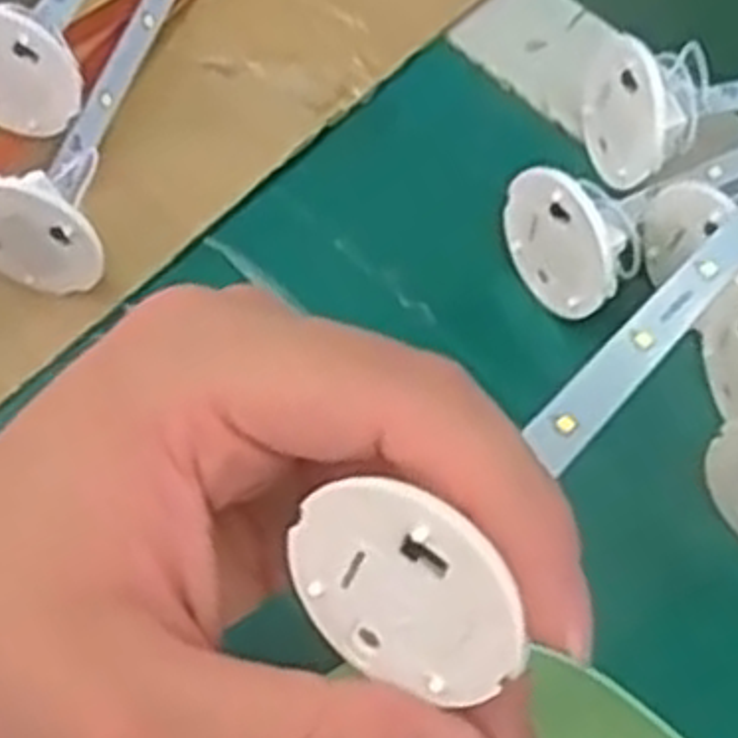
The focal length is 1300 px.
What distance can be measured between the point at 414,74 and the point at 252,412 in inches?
9.36

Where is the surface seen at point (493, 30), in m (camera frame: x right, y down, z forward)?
(0.036, -0.100, 0.413)

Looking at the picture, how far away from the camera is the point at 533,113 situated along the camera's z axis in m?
0.398

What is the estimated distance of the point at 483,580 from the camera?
179mm

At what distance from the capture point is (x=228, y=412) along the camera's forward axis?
0.190m

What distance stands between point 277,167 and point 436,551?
221 millimetres

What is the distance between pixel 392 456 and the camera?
0.183 m

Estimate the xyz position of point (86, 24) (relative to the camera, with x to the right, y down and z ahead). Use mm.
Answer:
(-85, -102, 401)

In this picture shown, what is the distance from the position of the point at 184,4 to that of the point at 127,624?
26.4 cm

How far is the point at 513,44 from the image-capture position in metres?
0.411

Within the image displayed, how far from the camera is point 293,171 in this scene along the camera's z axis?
1.252 feet

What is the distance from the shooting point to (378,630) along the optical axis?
0.195 meters

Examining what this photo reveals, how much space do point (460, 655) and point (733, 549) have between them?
0.499ft

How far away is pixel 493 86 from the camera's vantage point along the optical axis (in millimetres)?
404

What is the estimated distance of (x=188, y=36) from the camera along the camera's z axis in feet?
1.328

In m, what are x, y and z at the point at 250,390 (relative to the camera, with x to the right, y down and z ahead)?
(-0.017, 0.003, 0.188)

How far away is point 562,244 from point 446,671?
6.86 inches
